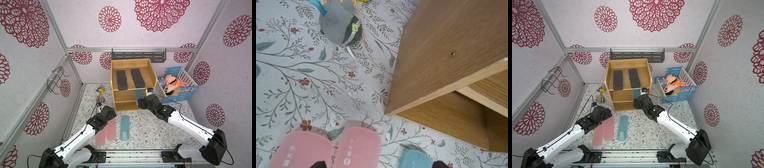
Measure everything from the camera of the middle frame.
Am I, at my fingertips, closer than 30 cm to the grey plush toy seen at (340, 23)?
yes
